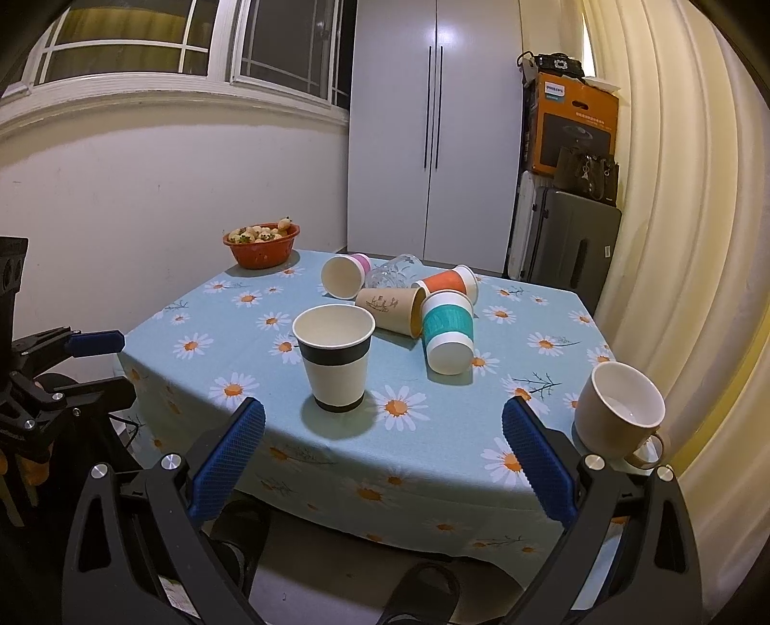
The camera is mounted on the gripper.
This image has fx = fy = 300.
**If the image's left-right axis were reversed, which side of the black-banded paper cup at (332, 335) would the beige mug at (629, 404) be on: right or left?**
Left

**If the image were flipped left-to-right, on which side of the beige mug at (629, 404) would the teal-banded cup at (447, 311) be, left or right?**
Right

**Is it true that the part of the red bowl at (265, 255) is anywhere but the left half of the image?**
No

